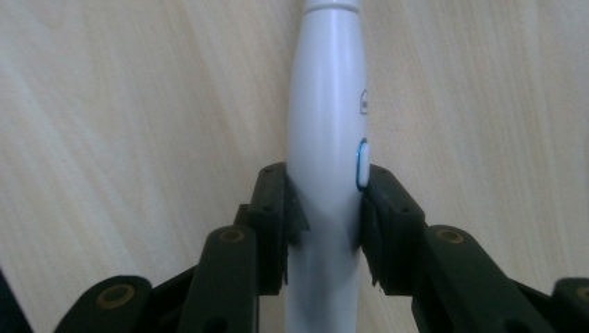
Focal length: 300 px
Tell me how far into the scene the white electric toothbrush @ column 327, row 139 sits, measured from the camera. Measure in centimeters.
around 8.5 cm

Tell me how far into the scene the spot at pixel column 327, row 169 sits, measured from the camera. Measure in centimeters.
around 8.5 cm

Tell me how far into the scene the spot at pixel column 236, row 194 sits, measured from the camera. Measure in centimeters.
around 12.7 cm

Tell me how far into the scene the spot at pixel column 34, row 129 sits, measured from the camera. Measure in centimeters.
around 11.9 cm

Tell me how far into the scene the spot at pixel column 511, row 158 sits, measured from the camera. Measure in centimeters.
around 13.0 cm

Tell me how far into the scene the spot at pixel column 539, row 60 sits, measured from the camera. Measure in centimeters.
around 12.4 cm

